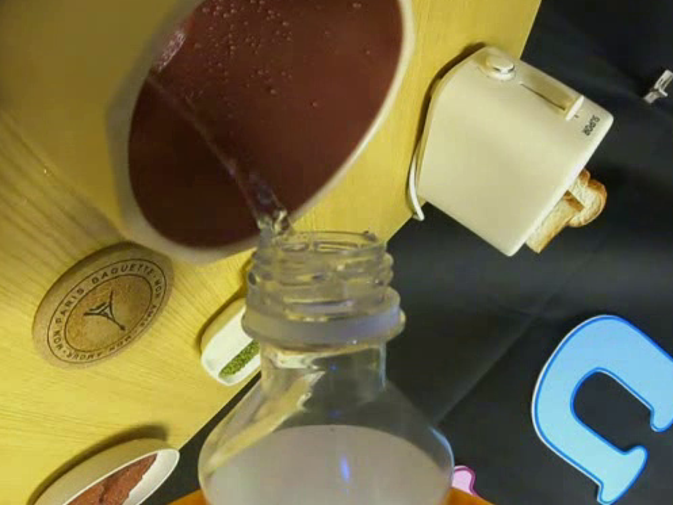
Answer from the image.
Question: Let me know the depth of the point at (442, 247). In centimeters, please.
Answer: The point at (442, 247) sits about 71.8 cm away.

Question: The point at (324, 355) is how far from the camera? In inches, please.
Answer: The depth is 3.2 in.

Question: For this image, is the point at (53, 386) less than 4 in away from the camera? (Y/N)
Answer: N

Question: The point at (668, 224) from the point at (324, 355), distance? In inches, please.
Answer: That's roughly 36.8 in.

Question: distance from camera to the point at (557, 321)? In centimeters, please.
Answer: Somewhere near 65.9 cm.

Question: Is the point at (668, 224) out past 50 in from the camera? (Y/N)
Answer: N

